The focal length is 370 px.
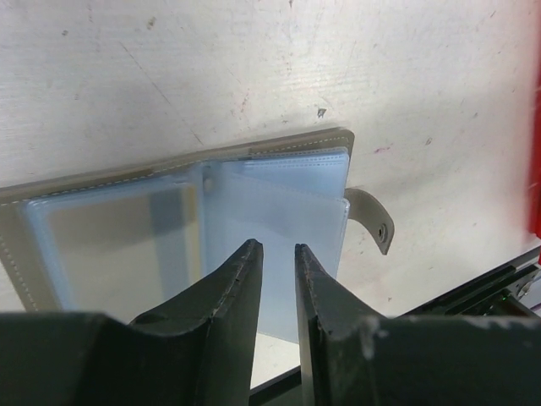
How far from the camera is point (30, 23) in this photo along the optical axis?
0.111 metres

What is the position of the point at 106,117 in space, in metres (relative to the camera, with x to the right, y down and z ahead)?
(-0.059, -0.031, 0.135)

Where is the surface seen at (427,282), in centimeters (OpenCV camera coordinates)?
(15.3, 7.7, 34.8)

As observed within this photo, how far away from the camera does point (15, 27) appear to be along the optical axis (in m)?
0.110

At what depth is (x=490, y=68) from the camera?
224mm

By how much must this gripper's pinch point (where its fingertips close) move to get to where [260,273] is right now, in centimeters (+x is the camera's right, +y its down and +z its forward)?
(-0.6, 0.9, -0.6)

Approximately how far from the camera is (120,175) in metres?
0.148

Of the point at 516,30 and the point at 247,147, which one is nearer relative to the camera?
the point at 247,147

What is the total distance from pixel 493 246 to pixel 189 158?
36.5 centimetres

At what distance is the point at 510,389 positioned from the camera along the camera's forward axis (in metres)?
0.028

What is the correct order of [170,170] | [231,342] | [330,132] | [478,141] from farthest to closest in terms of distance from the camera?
[478,141] > [330,132] > [170,170] > [231,342]

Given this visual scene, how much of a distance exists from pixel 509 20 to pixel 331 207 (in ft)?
0.537

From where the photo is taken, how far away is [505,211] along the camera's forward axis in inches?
13.82

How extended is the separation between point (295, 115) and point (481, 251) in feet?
1.006

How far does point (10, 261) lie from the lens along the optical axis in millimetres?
145

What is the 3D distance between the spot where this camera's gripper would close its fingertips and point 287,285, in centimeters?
4.8

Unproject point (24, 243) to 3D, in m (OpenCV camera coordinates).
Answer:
(-0.094, 0.015, 0.144)

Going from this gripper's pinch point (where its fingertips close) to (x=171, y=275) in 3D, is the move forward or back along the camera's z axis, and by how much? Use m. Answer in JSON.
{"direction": "forward", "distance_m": 0.031}

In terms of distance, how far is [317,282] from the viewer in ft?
0.317

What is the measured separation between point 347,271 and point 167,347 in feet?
0.777

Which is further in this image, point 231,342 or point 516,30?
point 516,30

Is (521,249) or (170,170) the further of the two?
(521,249)

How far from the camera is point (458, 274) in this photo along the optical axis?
376mm

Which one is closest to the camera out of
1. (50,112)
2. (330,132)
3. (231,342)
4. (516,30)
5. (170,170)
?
(231,342)

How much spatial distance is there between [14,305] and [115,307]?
39mm

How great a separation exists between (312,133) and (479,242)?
0.886 ft

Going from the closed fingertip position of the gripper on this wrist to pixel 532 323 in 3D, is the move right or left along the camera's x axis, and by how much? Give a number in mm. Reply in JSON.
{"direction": "right", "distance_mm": 21}
